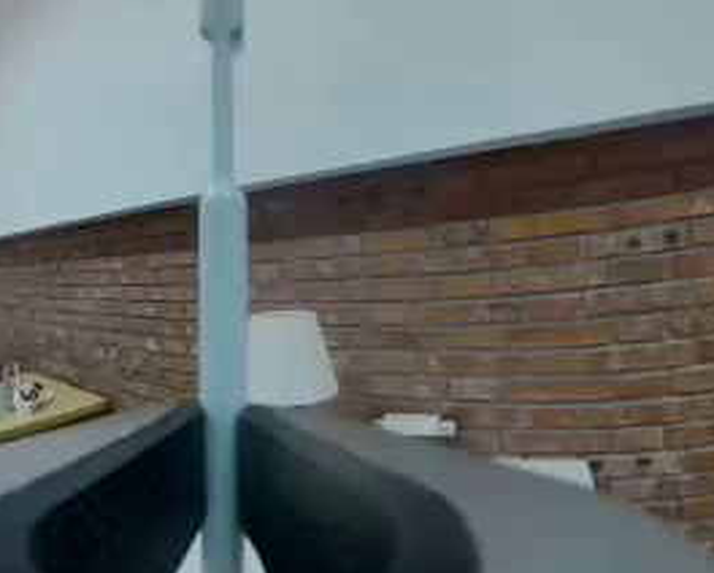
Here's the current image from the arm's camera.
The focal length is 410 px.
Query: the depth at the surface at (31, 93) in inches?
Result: 49.7
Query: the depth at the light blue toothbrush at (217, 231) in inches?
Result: 3.9
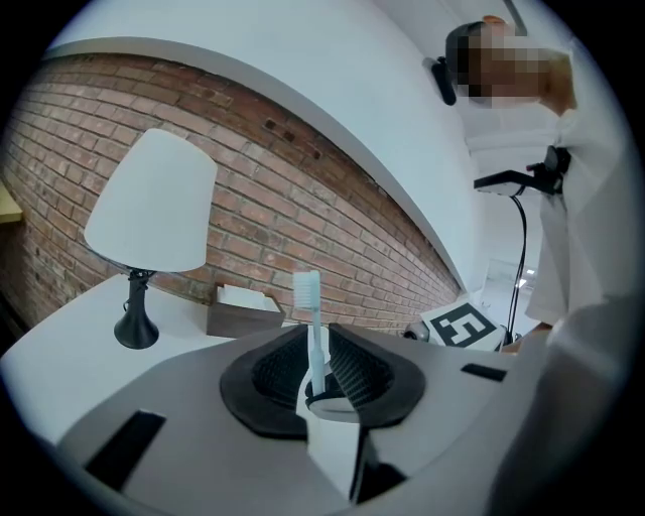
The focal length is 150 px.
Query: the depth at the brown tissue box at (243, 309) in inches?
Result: 13.5
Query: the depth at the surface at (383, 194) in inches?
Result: 26.9
